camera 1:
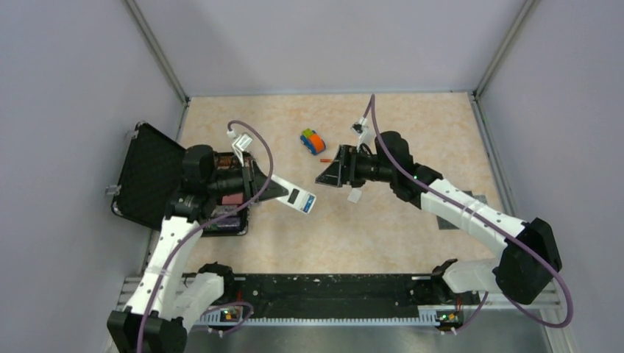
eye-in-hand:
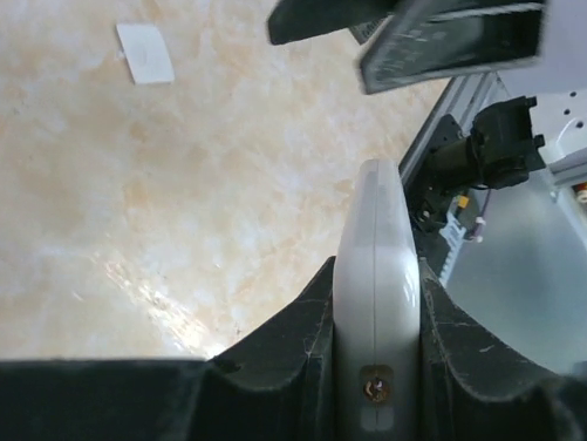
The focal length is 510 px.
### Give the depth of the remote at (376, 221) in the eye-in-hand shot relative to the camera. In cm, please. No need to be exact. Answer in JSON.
{"answer_cm": 11}

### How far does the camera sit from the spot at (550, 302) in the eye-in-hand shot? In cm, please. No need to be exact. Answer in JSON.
{"answer_cm": 77}

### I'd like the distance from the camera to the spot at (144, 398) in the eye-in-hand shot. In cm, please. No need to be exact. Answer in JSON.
{"answer_cm": 4}

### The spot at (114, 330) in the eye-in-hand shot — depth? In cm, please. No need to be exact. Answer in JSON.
{"answer_cm": 36}

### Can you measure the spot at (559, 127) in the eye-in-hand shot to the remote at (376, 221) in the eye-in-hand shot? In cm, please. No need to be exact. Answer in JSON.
{"answer_cm": 46}

